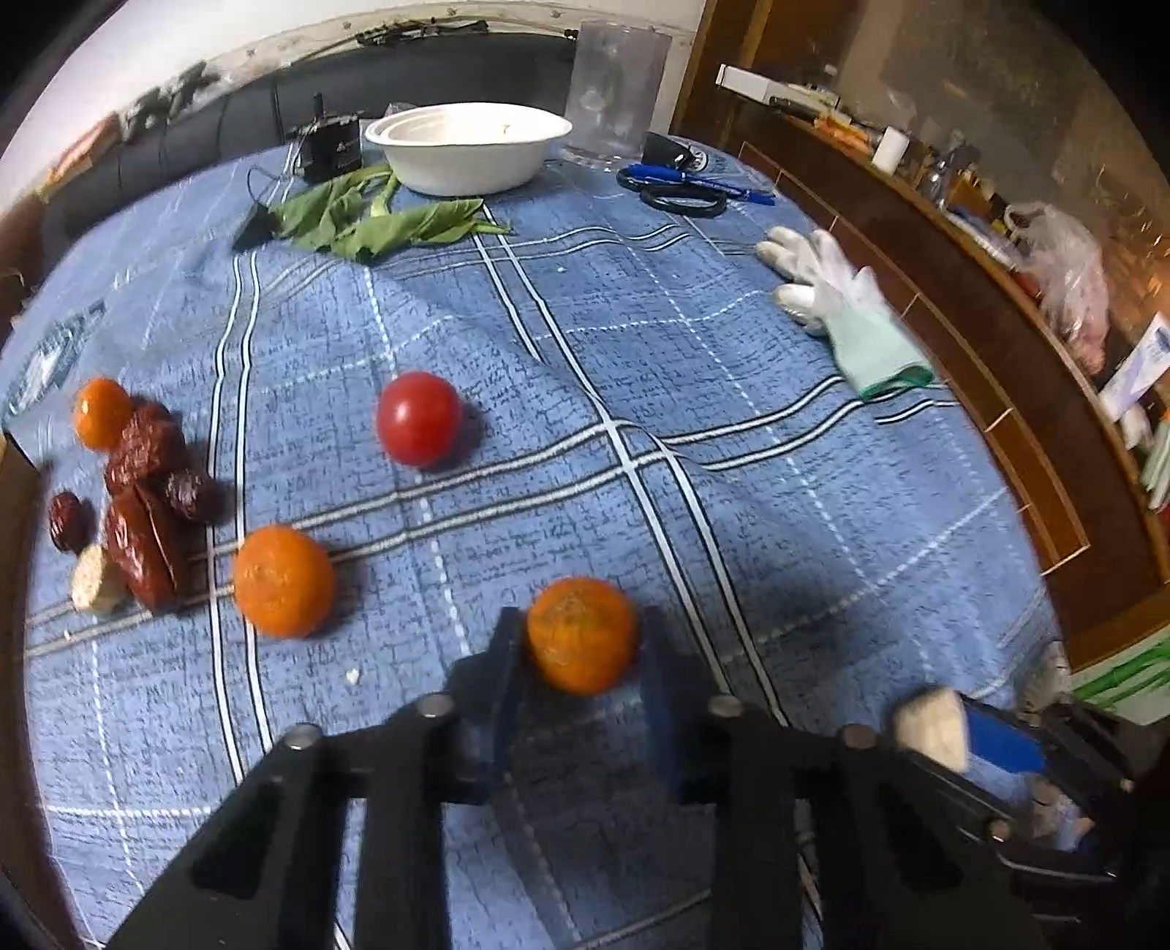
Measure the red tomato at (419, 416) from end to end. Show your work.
Real span ~ 3.1 cm
Edges: (404, 466), (433, 374)
Span in the image = sqrt((433 - 404)**2 + (466 - 374)**2) = 96 px
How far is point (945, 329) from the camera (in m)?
0.39
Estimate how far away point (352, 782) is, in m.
0.06
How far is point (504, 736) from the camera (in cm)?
7.8
